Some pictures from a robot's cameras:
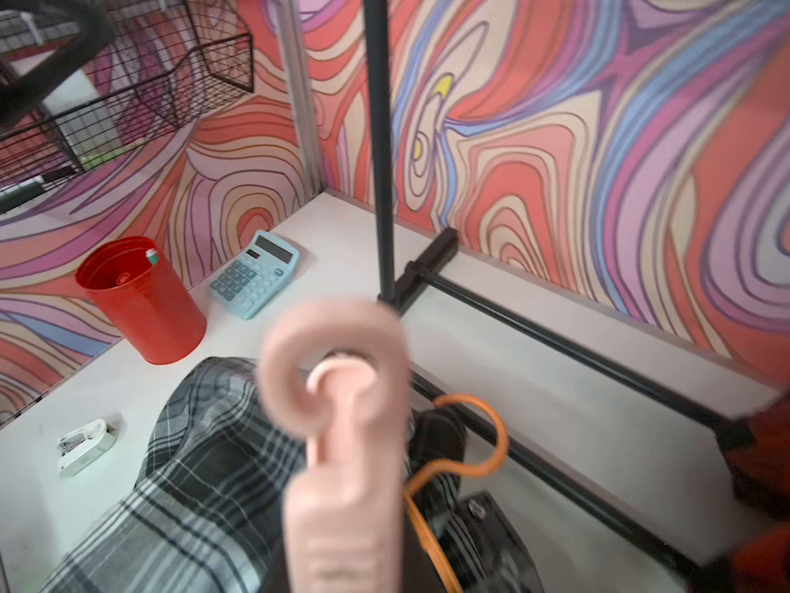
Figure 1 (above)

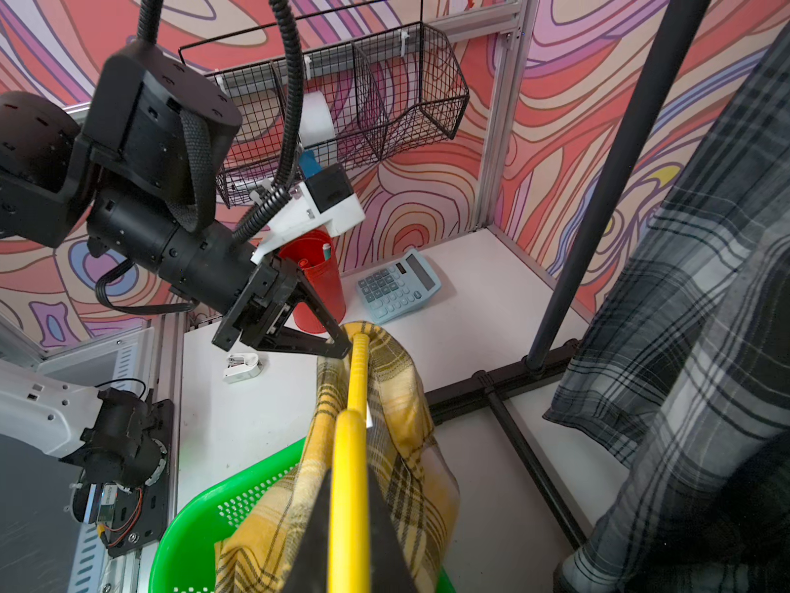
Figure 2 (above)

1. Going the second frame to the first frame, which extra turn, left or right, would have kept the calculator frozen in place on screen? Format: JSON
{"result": "left"}
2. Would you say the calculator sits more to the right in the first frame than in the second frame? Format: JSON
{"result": "no"}
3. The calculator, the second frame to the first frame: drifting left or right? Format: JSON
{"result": "left"}
